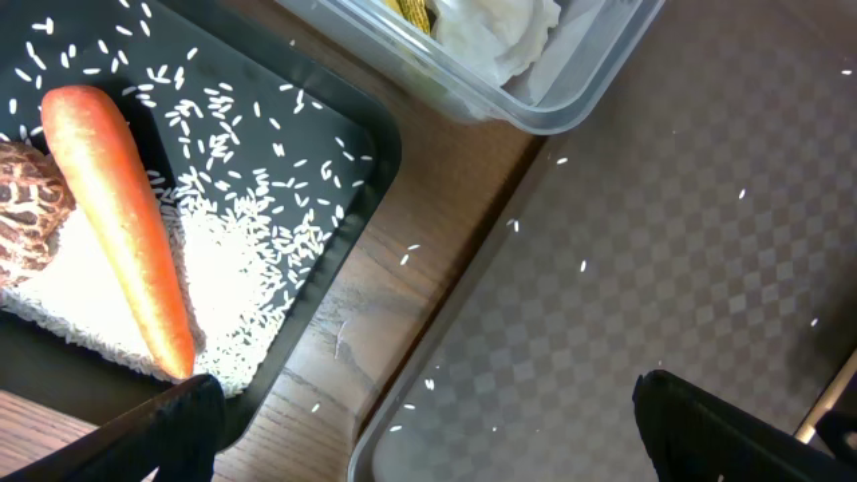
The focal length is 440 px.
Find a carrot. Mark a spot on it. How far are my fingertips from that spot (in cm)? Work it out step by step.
Where the fingertips would meet: at (427, 395), depth: about 9.5 cm
Carrot: at (90, 141), depth: about 18.4 cm
Forward = object depth - fingertip depth = 18.4 - 9.5 = 8.9 cm
Right of the fingertips: about -14.5 cm
Down from the fingertips: about -7.7 cm
Straight-line distance = sqrt(forward^2 + right^2 + down^2) = sqrt(8.9^2 + (-14.5)^2 + (-7.7)^2) = 18.7 cm
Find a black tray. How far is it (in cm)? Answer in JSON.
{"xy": [58, 374], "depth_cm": 20.6}
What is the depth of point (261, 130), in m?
0.22
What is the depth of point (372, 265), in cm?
24.1
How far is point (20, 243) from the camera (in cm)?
18.7
